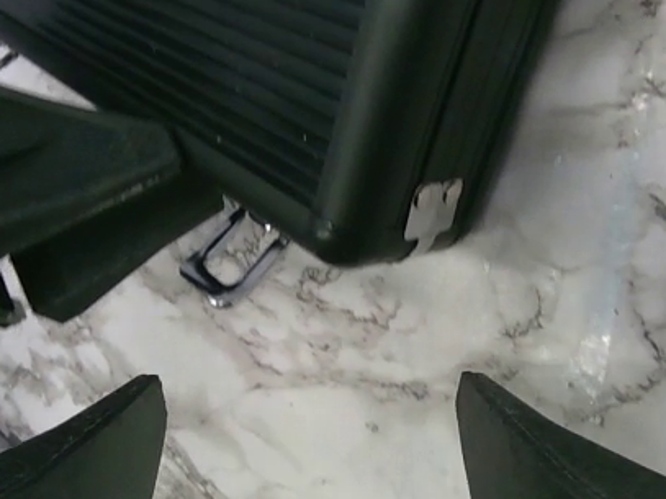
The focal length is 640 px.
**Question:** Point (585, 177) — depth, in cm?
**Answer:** 17.4

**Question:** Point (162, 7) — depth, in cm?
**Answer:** 18.9

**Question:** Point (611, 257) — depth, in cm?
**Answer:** 17.1

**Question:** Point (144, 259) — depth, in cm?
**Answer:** 22.4

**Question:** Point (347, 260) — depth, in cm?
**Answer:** 15.8

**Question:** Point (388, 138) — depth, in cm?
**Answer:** 14.5

